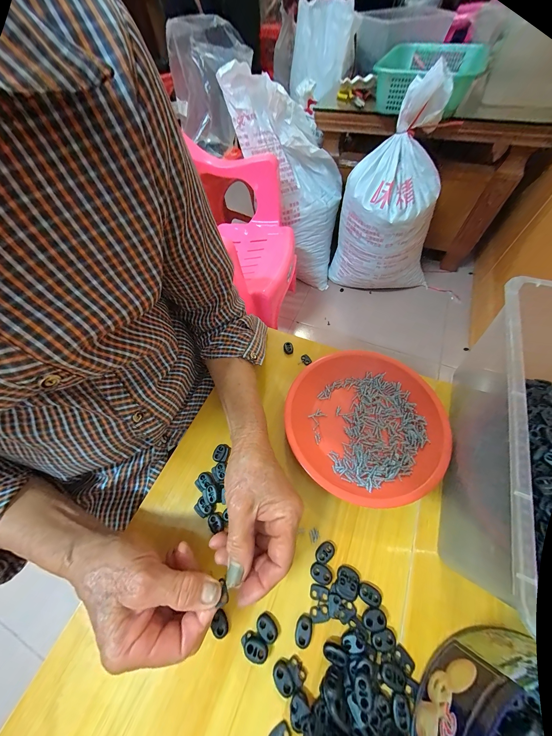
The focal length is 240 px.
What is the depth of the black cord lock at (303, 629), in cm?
22.8
